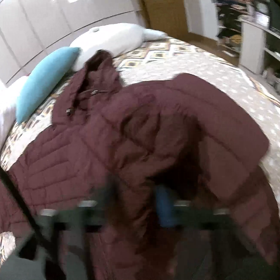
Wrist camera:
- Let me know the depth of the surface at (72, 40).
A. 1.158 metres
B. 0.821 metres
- A.
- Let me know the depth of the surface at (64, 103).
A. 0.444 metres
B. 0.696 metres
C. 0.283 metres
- C.
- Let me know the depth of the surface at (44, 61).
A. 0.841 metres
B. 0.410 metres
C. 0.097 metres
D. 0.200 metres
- B.
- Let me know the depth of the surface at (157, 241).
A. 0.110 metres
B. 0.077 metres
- A.
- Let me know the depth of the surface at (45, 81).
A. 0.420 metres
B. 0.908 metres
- A.
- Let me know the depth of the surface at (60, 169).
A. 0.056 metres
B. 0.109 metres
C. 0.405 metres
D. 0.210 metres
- D.
